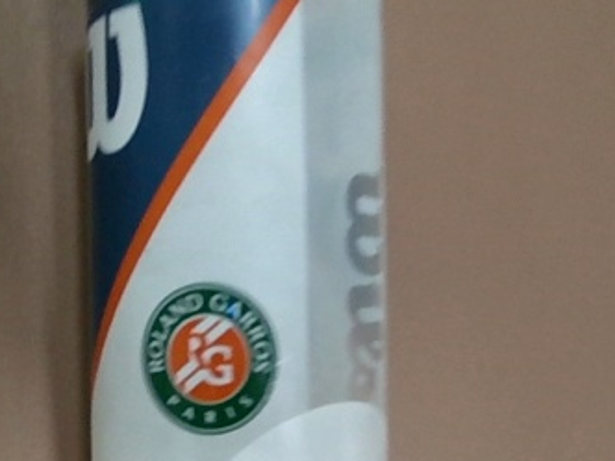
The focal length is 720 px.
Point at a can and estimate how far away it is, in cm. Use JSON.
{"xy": [236, 58], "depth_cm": 14.7}
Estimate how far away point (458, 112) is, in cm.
23.7
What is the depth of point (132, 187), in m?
0.15
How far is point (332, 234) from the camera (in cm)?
15.6
